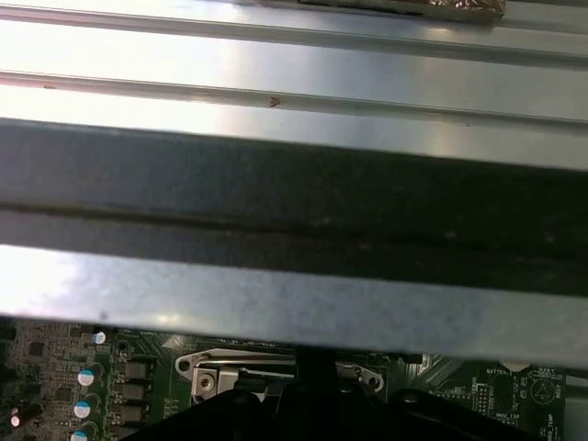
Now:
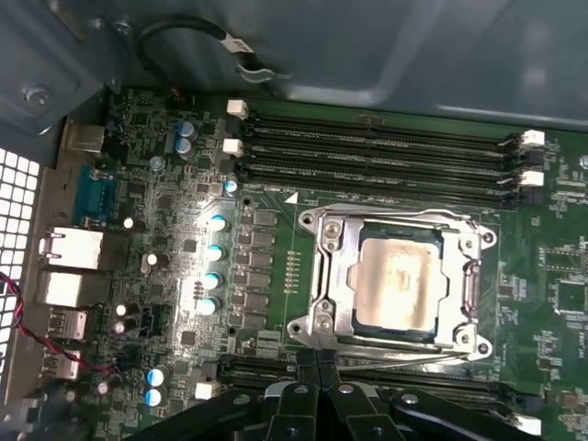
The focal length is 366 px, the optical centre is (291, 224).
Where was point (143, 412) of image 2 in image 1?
out of view
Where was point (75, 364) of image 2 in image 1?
out of view
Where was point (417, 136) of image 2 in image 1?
hidden
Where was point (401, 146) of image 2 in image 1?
hidden
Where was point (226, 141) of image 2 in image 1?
hidden
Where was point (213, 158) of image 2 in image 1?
hidden
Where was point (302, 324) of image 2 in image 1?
out of view
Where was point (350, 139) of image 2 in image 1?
hidden
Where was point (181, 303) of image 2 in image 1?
out of view
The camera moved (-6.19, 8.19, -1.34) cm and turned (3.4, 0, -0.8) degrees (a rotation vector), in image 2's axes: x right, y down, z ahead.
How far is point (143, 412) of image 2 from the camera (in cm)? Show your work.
Match in image 1: out of view, so can't triangulate
Estimated depth: about 17.8 cm
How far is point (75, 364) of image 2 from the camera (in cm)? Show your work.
Match in image 1: out of view, so can't triangulate
Estimated depth: about 16.6 cm
